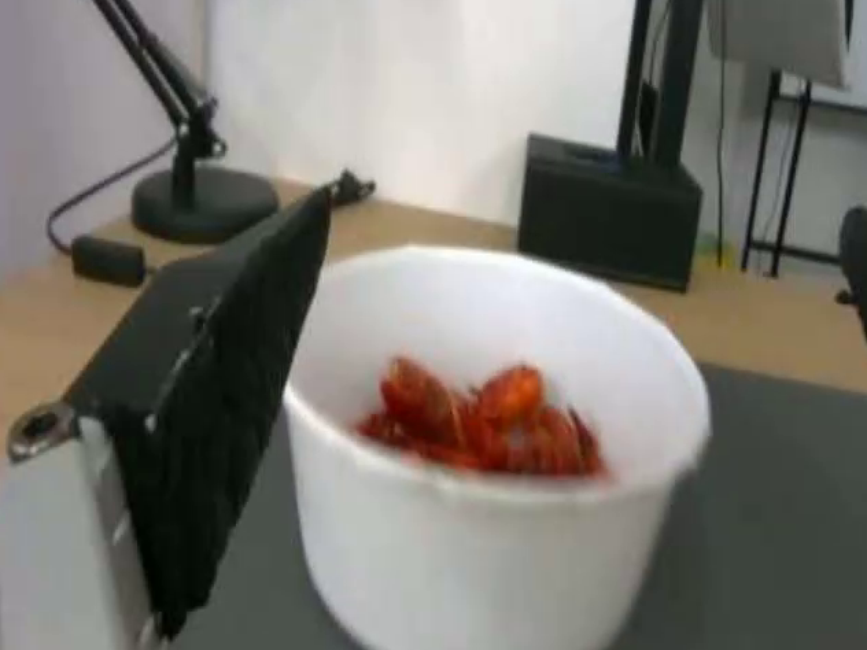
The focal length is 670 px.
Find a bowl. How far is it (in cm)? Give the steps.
Position in the image: (434, 561)
Edge pixels: (292, 449), (697, 462)
Span in the image = sqrt((697 - 292)^2 + (462 - 449)^2) = 405 px
Actual span ≈ 18.5 cm
Depth = focal length * actual span / span in the image = 670 * 18.5 / 405 = 30.6 cm
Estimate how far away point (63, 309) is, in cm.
52.2
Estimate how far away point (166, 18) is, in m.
0.81
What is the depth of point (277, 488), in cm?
39.8
